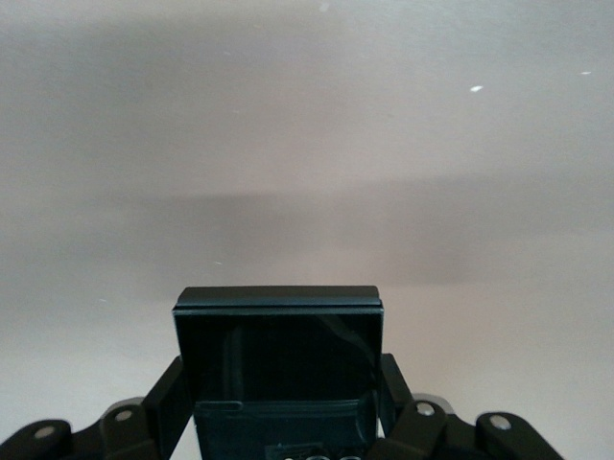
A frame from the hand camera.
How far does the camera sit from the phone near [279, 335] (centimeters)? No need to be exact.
approx. 13 cm
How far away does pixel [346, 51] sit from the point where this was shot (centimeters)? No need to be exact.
approx. 20 cm
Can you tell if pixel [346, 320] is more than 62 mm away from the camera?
yes
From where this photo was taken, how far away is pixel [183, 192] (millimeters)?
approx. 247 mm
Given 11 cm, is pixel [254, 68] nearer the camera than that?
no
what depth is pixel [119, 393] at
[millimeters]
approx. 352 mm
